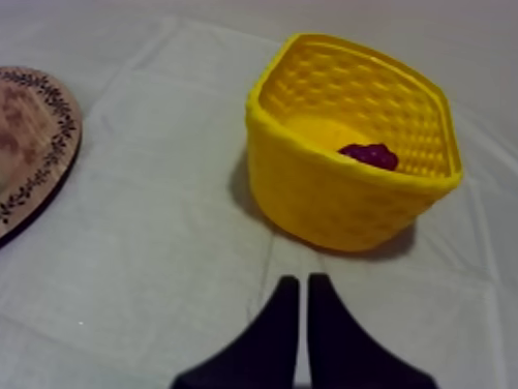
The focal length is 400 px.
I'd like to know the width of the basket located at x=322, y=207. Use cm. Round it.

16 cm

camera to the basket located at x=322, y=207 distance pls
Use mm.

302 mm

